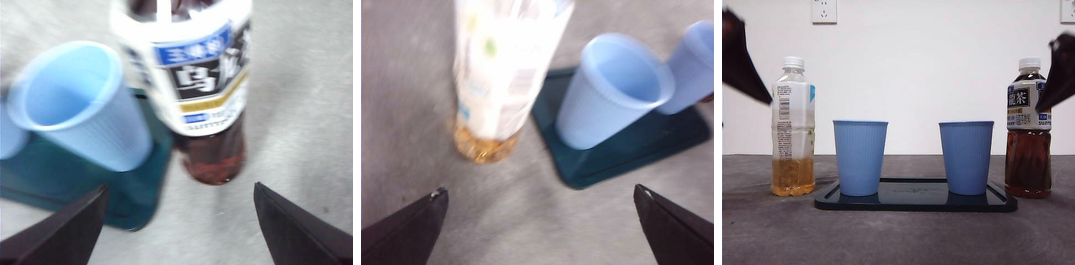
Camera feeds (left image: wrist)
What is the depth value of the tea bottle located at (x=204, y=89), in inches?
4.8
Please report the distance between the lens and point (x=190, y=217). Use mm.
230
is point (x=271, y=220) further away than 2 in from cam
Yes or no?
yes
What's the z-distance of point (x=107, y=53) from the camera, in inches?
7.6
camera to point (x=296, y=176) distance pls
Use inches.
9.1
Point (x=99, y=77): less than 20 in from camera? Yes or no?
yes
